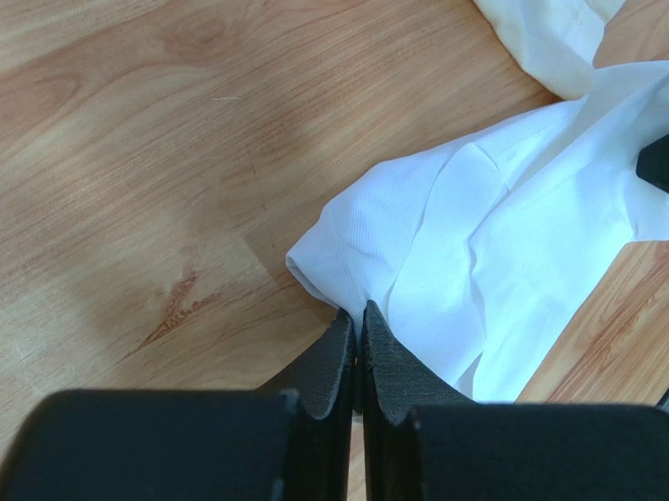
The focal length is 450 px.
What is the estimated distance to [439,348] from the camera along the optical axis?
0.16 meters

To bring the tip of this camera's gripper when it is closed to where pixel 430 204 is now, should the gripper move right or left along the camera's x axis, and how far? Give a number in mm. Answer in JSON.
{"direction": "right", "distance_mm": 25}

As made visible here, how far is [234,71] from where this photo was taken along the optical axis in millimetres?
133

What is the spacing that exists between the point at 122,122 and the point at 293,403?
0.11 meters

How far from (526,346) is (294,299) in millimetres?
103

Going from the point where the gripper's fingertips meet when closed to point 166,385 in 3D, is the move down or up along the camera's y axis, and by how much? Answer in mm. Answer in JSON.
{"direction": "down", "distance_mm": 18}

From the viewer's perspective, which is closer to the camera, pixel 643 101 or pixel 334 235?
pixel 334 235

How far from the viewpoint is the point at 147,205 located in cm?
12.6

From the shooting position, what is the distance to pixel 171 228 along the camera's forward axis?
129mm

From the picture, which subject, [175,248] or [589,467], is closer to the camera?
[589,467]

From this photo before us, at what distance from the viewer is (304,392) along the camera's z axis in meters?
0.08

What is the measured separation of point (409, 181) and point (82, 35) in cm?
10.1

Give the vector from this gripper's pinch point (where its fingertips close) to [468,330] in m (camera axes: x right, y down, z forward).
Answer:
(0.042, 0.010, 0.017)

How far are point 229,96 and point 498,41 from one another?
11.1 cm

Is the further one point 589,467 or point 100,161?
point 100,161

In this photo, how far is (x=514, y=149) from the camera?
0.17m

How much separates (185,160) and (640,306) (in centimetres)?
23.3

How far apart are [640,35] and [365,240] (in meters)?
0.19

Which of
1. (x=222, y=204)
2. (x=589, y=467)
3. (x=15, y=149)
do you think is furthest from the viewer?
(x=222, y=204)

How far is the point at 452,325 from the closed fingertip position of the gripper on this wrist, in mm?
39

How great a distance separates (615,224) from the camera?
0.19 metres

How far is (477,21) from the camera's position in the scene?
17.0 centimetres

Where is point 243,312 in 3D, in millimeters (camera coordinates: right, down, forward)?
(-27, 19, 139)

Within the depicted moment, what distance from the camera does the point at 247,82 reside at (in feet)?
0.44

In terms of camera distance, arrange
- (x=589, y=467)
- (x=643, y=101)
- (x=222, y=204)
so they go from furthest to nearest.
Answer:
(x=643, y=101), (x=222, y=204), (x=589, y=467)

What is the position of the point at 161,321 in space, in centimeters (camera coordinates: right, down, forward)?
(-4.8, 2.0, 12.9)

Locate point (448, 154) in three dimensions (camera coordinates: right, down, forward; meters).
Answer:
(0.041, -0.034, 0.160)
